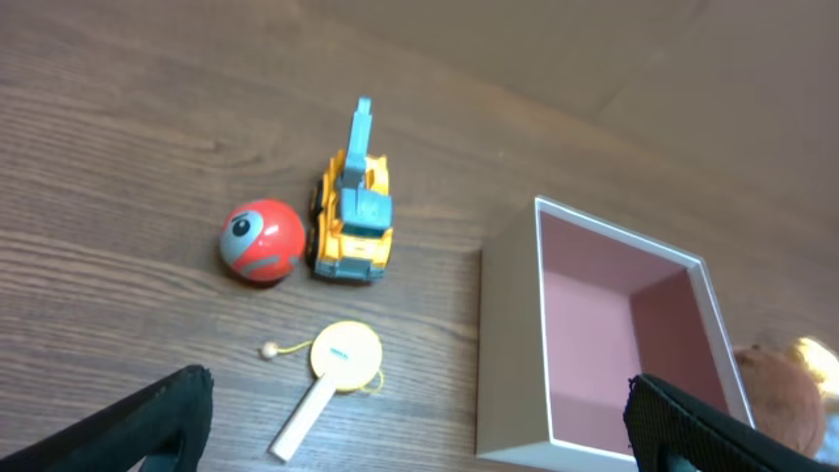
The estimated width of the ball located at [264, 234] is 5.5 centimetres.
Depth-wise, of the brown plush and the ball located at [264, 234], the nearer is the ball.
